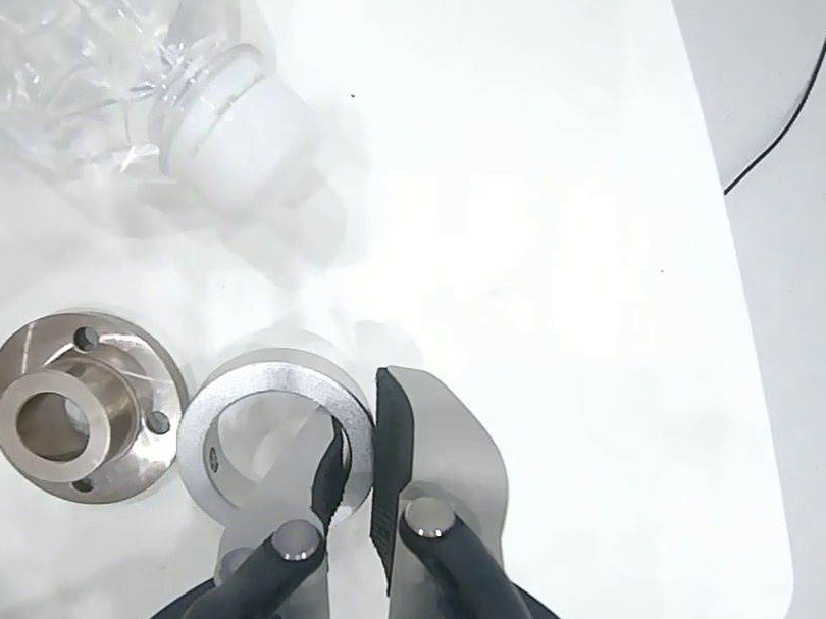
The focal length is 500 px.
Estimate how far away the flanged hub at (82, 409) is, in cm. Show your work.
True span ≈ 5.7 cm
Endpoints: (63, 498), (104, 313)
Apparent span = √((104 - 63)² + (498 - 313)²) = 189 px
Distance from the camera = focal length · true span / apparent span = 500 · 5.7 / 189 = 15.1 cm
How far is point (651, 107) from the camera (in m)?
0.142
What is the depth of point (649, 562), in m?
0.179
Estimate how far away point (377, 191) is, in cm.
14.2
